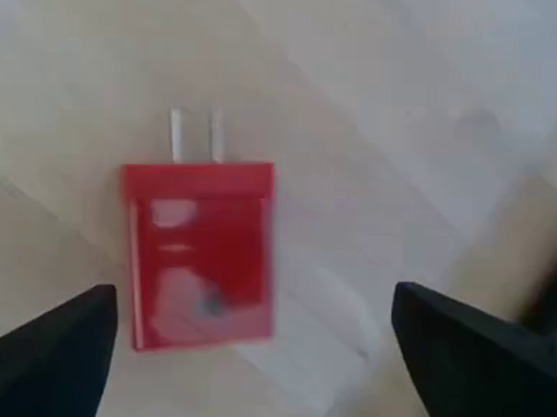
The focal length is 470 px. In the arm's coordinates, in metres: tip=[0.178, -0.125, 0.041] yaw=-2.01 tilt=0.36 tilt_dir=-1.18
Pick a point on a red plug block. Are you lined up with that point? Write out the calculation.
Red plug block: pixel (200, 204)
Spot straight below the gripper: (206, 263)
Gap right in the picture ~ -0.003 m
Gap up in the picture ~ 0.022 m
Picture right, in the arm's axes = (cos(yaw), sin(yaw)) = (cos(-2.01), sin(-2.01)) = (-0.425, -0.905)
Picture up, in the arm's axes = (-sin(yaw), cos(yaw)) = (0.905, -0.425)
Move = gap right * picture right + gap up * picture up = -0.003 * (-0.425, -0.905) + 0.022 * (0.905, -0.425) = (0.021, -0.007) m
Goal = tip + move = (0.178, -0.125) + (0.021, -0.007) = (0.199, -0.132) m
Length of the move = sqrt(0.021**2 + (-0.007)**2) = 0.022 m
Lined up (within 0.02 m)? 0.022 >= 0.02, so no
